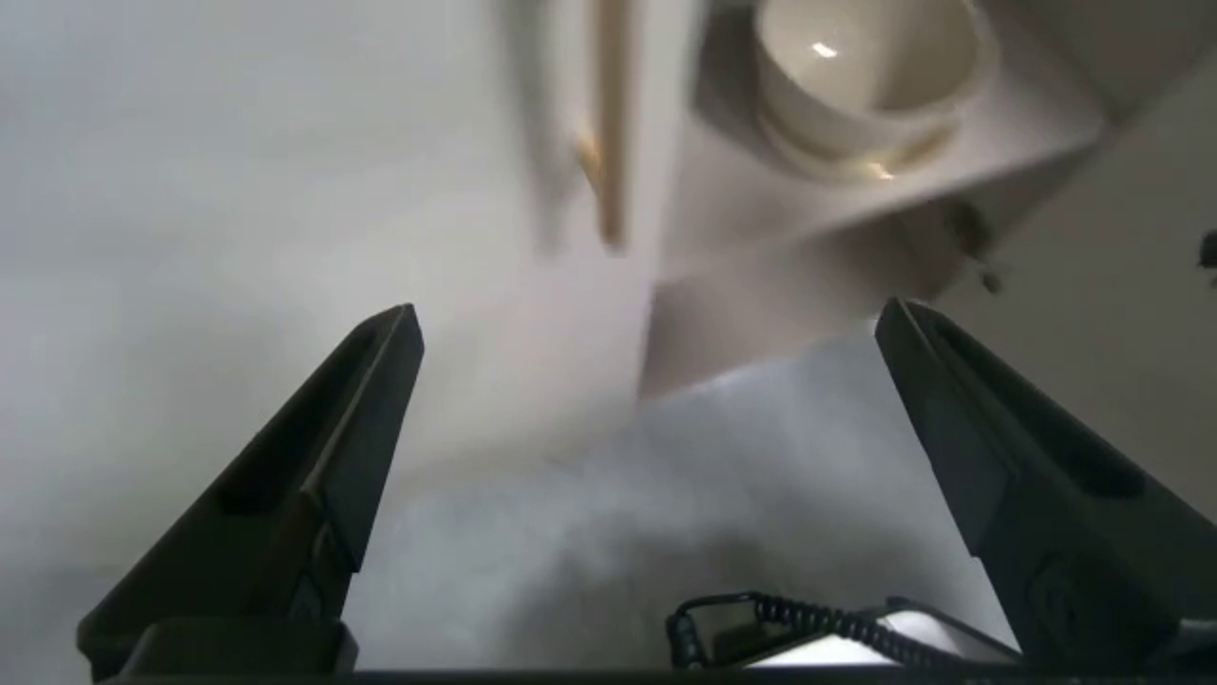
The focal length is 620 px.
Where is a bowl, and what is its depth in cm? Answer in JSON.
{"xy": [877, 65], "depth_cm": 45.3}
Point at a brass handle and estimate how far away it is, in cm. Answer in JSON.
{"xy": [611, 124], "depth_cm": 17.5}
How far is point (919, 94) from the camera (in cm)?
42.2
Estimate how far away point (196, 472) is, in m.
0.357
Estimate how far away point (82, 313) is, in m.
0.202
